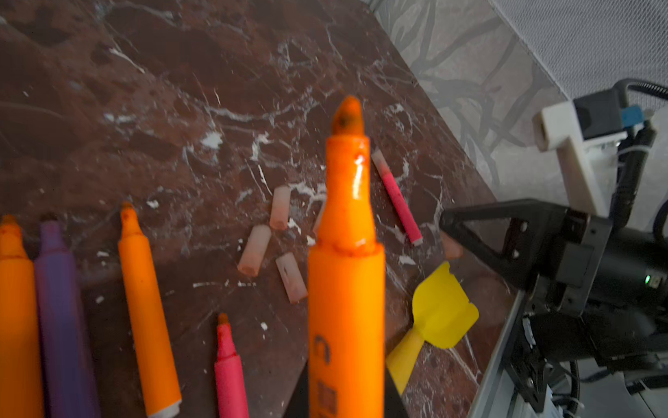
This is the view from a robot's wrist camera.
Tell me which of the orange pen seen at column 345, row 286 and the yellow toy shovel seen at column 438, row 307 is more distant from the lens. Answer: yellow toy shovel
how far between the spot at column 582, row 396 and the spot at column 320, row 146
Give it in cm. Answer: 54.3
Is it the spot at column 242, row 121 or the spot at column 629, row 16 that's closer to the camera? Answer: spot at column 242, row 121
